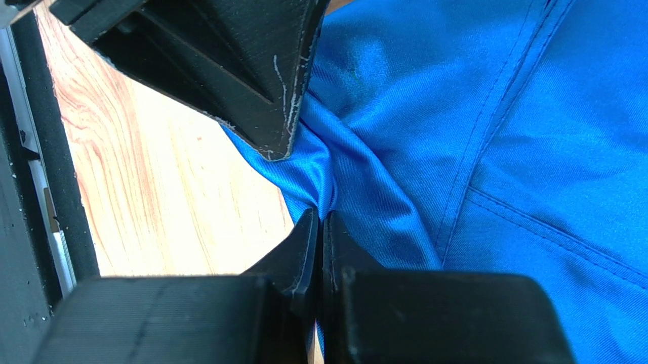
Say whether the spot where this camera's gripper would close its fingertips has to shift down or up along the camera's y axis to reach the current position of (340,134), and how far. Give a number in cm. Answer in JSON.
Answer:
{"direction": "up", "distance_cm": 3.8}

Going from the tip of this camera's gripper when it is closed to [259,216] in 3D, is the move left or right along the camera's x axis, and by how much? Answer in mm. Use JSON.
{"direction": "left", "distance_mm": 31}

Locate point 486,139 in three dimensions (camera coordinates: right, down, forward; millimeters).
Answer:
(76, -19, 147)

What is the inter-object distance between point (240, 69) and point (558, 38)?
13.5cm

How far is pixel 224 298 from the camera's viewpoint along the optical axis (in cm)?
3.3

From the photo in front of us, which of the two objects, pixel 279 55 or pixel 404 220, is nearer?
pixel 279 55

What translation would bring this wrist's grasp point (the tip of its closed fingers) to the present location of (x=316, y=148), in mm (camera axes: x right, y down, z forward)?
(-1, -32, 0)

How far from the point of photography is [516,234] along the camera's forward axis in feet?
0.488

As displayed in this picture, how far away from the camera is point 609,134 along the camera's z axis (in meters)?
0.137

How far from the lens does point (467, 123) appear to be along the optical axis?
0.148 meters

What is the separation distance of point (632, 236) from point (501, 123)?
0.243ft

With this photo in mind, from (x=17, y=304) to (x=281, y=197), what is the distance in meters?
0.183

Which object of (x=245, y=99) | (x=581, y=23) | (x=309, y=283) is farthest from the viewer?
(x=581, y=23)

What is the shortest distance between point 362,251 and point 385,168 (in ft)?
0.217

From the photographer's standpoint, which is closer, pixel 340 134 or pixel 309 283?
pixel 309 283

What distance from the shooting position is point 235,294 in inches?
1.31

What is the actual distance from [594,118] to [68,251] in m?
0.302

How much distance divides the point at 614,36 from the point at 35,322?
0.338 m

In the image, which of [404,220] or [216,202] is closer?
[404,220]

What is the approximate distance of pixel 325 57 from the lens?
0.152 m

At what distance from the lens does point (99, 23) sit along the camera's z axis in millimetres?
80

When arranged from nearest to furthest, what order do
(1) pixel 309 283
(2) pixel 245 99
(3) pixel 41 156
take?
(1) pixel 309 283, (2) pixel 245 99, (3) pixel 41 156

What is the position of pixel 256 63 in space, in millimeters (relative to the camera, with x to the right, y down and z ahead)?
(-20, -36, 101)

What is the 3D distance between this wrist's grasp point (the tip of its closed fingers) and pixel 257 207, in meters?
0.037

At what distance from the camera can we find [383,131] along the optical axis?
0.495 ft

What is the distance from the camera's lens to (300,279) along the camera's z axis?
0.075 m

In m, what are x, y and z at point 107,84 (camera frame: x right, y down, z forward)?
(-0.116, -0.052, 0.176)
